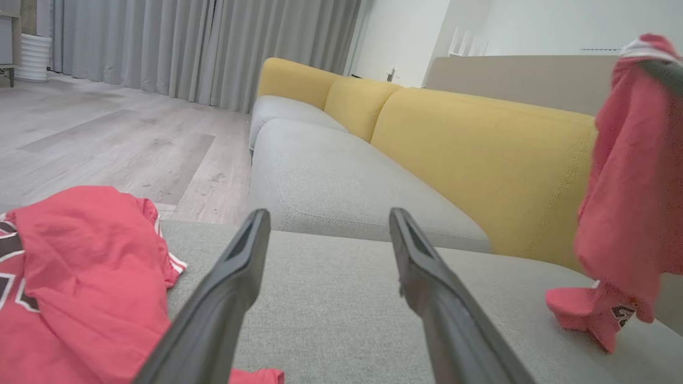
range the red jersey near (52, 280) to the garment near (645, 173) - 47 centimetres
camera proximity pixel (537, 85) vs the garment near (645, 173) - the garment near (645, 173)
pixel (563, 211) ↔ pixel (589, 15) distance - 108 centimetres
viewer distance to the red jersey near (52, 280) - 19 centimetres
